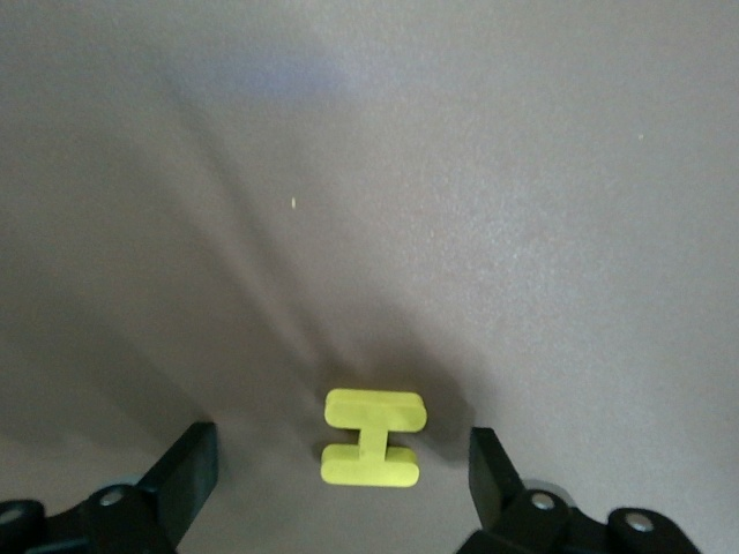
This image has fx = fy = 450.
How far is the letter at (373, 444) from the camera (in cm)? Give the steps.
Physical size ≈ 3.1 cm
Endpoints: (370, 486), (377, 390)
Size in pixels = sqrt((377 - 370)^2 + (486 - 390)^2) = 96 px
Depth = focal length * physical size / size in pixels = 450 * 3.1 / 96 = 14.5 cm
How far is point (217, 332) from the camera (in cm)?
13.6
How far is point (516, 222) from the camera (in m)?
0.13
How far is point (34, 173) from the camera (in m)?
0.12
